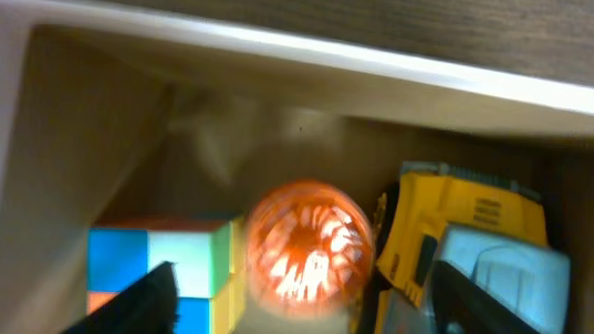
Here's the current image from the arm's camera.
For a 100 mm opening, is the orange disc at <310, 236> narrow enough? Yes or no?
yes

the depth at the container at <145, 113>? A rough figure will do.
169 mm

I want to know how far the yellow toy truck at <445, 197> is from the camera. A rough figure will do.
130 mm

